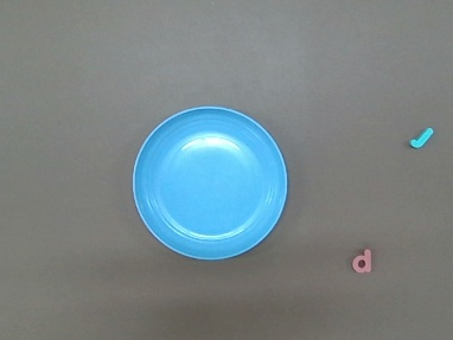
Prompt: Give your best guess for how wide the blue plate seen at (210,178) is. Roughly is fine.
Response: about 20 centimetres

